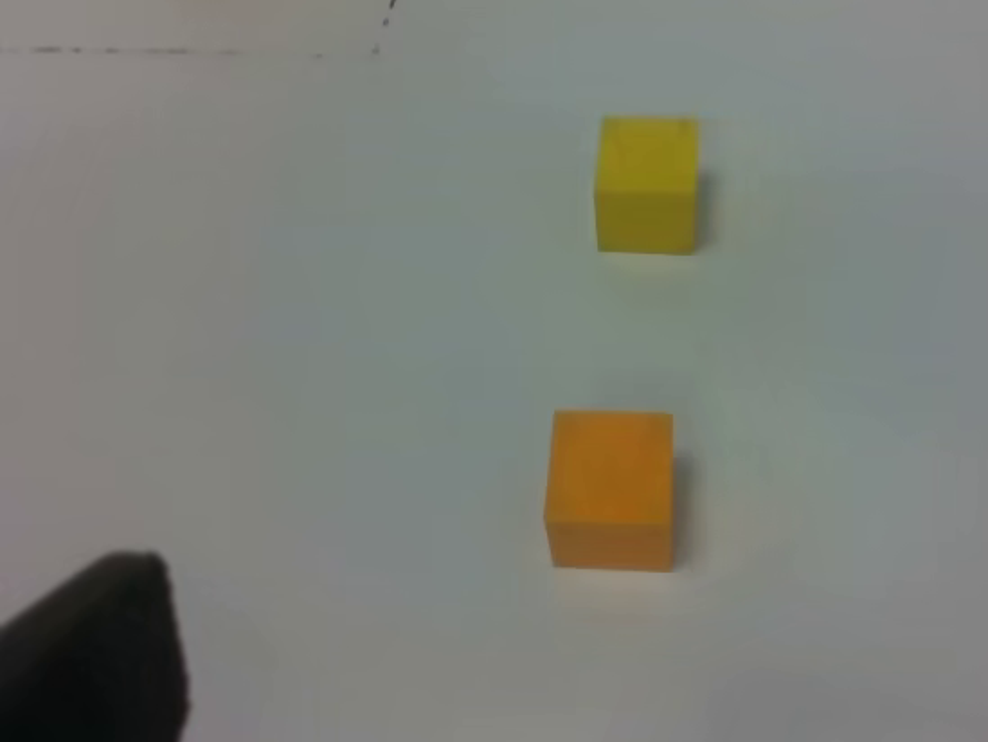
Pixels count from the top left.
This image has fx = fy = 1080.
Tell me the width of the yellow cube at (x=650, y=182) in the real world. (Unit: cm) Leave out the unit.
3.9

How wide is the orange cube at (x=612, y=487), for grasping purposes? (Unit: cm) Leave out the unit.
4.1

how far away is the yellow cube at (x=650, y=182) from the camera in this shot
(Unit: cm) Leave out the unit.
42.3

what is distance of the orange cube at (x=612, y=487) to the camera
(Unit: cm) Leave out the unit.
35.0

